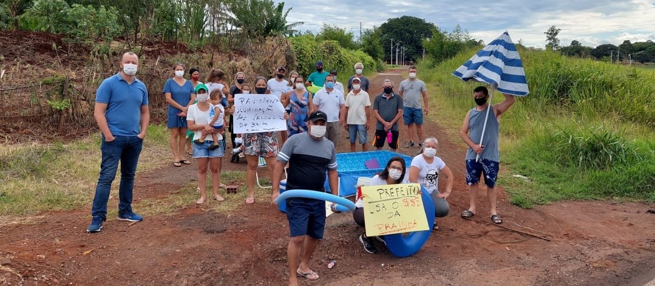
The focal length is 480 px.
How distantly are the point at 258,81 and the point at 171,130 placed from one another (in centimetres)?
237

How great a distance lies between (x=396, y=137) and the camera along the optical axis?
887cm

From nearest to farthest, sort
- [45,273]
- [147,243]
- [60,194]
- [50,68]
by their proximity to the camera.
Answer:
[45,273] → [147,243] → [60,194] → [50,68]

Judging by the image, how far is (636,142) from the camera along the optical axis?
897cm

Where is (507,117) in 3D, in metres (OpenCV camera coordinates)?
(4.89, -0.69, 13.19)

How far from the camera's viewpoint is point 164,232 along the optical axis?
5254mm

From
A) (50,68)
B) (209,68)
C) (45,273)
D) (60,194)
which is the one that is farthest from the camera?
(209,68)

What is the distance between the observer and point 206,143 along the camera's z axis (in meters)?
6.19

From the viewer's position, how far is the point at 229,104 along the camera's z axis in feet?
28.9

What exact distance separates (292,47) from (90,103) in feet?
36.2

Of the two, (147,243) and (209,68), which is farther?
(209,68)

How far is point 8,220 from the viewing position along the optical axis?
5.43m

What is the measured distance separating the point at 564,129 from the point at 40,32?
14.2 metres

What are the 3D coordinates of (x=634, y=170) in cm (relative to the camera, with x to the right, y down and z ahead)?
(474, 42, 754)

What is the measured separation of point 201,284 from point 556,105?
12.3 metres

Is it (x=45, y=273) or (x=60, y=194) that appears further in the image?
(x=60, y=194)

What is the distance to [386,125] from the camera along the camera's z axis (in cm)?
856

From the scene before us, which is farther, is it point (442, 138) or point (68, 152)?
point (442, 138)

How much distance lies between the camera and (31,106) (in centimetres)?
871

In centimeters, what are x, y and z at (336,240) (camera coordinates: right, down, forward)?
(10, 109, 539)

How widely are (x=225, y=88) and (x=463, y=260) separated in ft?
17.2

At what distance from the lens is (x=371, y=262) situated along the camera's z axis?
197 inches

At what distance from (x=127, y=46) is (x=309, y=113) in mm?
8750
